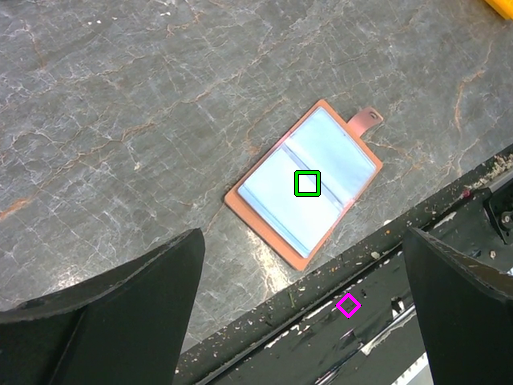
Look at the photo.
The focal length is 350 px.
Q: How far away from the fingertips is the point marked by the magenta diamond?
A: roughly 24 cm
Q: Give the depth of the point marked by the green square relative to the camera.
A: roughly 35 cm
